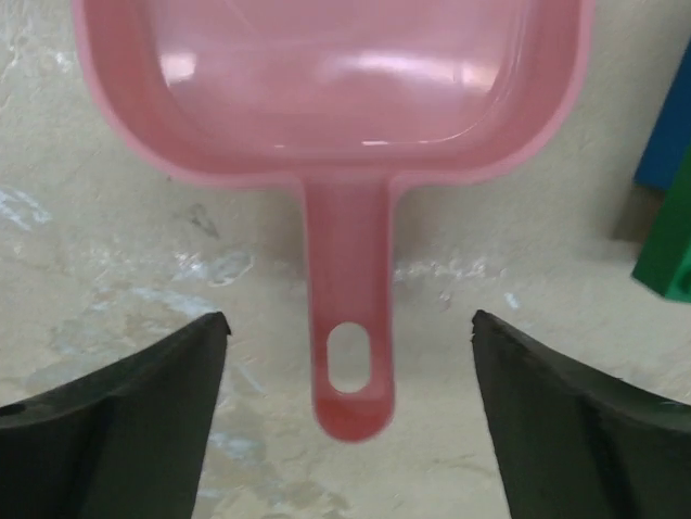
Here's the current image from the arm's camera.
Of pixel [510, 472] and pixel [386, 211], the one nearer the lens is pixel [510, 472].
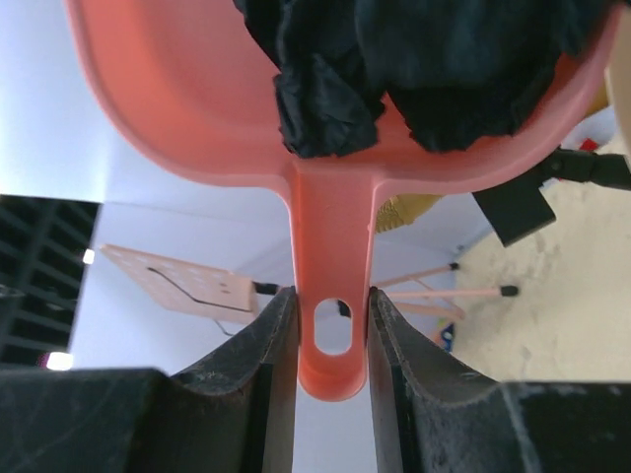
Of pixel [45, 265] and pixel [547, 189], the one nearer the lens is pixel [547, 189].
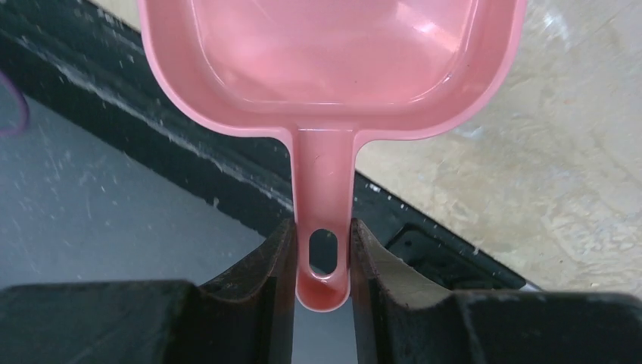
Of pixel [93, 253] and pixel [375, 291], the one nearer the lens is pixel [375, 291].
